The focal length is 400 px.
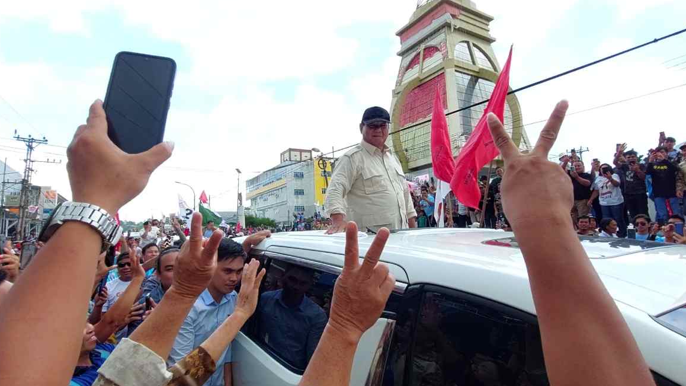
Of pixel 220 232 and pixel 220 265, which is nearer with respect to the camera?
pixel 220 232

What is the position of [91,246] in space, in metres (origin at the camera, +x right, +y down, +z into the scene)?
(-0.45, 0.10, 0.73)

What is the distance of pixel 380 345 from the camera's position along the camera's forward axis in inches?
49.4

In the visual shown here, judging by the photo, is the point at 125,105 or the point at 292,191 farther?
the point at 292,191

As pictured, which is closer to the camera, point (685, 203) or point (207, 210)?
point (685, 203)

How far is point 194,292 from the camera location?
1191 mm

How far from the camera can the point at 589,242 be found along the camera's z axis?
5.76ft

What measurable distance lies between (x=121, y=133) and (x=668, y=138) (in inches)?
349

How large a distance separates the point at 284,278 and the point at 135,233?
2155 inches

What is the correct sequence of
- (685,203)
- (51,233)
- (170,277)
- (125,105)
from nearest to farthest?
(51,233) < (125,105) < (170,277) < (685,203)

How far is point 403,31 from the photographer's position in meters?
38.7

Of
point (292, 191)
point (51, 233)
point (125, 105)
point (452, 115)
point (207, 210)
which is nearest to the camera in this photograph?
point (51, 233)

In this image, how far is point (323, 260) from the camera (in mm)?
1928

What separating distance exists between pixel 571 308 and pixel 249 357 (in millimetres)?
1887

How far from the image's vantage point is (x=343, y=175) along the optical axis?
11.4 feet

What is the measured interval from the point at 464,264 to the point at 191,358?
103 cm

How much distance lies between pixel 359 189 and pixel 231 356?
175 cm

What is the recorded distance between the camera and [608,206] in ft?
22.8

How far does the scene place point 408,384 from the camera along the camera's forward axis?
1.31 meters

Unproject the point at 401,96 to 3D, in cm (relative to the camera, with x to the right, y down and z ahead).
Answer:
(508, -834, 3487)

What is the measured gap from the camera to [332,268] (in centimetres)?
183

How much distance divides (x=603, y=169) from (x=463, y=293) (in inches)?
276

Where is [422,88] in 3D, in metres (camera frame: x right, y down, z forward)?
(6.81, -8.89, 34.23)
